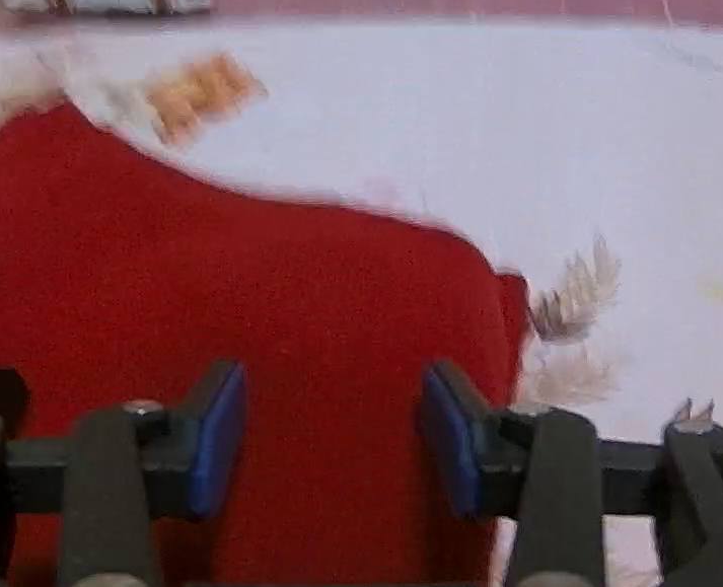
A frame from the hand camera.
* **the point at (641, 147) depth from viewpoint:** 31.8 cm
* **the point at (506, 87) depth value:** 36.8 cm
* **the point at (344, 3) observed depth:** 121.9 cm
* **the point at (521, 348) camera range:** 24.3 cm
